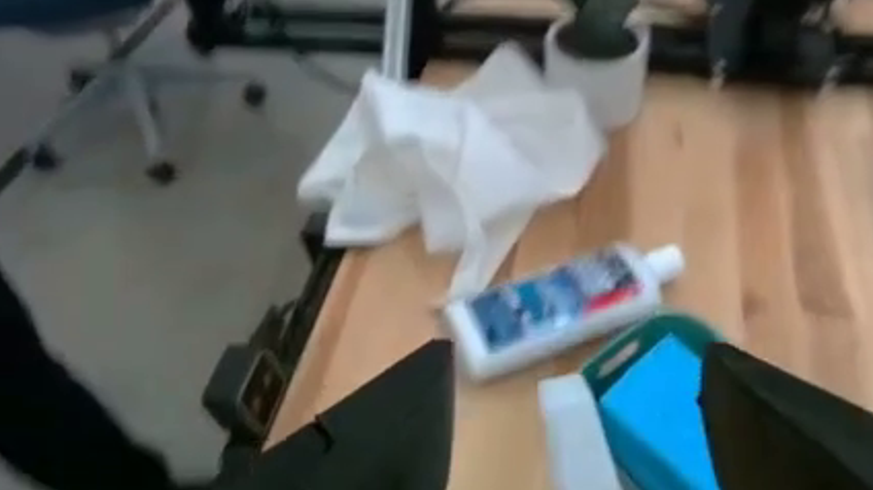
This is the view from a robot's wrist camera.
- After exchanging the two side halves of this picture, would the left half contain the blue sponge?
- yes
- Is it false that the blue sponge sits left of the photo's centre?
- yes
